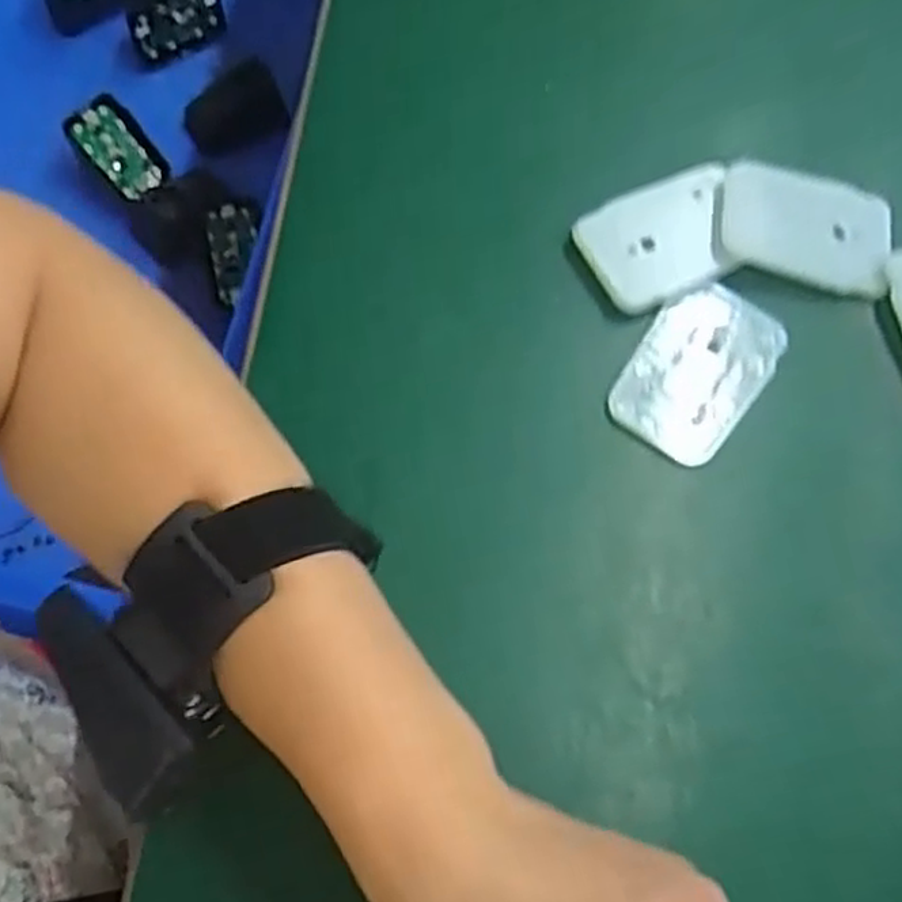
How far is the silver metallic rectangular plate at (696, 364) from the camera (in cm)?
34.0
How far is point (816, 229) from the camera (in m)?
0.352
